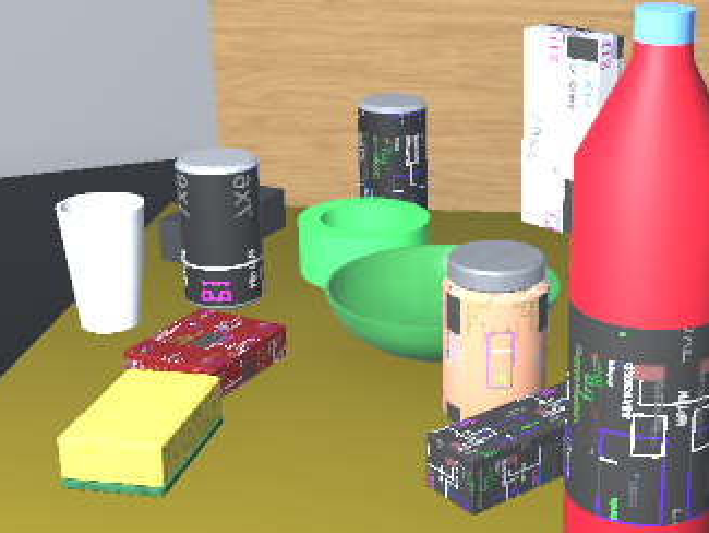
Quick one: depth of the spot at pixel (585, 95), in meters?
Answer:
Roughly 1.199 m from the viewpoint.
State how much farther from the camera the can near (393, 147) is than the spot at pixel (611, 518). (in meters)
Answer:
Around 0.554 m, I think.
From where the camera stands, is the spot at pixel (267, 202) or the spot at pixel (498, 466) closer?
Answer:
The spot at pixel (498, 466) is closer.
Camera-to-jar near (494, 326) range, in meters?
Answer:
About 0.850 m from the camera.
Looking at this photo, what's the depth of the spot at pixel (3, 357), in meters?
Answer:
The camera is 2.861 m from the spot at pixel (3, 357).
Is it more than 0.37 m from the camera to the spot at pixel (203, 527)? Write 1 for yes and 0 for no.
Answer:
1
